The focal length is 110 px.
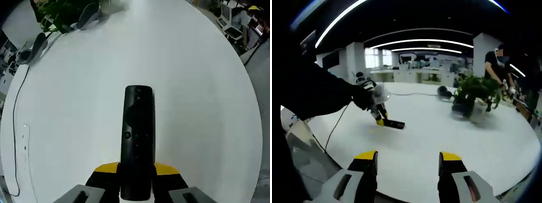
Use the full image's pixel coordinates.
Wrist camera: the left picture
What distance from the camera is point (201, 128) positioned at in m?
0.126

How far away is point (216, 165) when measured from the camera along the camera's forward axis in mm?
101

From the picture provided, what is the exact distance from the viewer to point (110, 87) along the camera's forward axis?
0.537 feet

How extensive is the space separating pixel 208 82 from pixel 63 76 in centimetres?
29.2

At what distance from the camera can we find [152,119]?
0.396ft

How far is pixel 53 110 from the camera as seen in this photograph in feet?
0.529

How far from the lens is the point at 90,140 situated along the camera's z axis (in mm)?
136

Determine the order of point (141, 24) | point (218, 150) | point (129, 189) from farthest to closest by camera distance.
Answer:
point (141, 24), point (218, 150), point (129, 189)

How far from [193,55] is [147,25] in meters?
0.154

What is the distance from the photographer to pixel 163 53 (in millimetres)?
184

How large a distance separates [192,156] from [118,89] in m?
0.148

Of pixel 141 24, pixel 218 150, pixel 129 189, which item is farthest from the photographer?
pixel 141 24

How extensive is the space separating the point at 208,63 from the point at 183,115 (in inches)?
5.28

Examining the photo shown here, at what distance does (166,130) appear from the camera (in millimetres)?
132

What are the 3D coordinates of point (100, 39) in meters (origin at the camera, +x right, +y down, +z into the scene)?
(-0.087, -0.156, 0.222)

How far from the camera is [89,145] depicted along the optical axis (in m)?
0.133

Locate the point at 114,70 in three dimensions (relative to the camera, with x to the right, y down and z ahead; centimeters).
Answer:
(-3.5, -5.5, 17.6)

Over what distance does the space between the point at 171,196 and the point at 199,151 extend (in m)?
0.100

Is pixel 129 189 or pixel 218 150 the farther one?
pixel 218 150

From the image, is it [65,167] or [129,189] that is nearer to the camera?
[129,189]

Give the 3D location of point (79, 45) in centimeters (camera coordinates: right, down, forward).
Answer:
(-15.3, -15.9, 22.9)

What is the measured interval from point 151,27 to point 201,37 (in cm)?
13.9

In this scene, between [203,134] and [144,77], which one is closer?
[203,134]
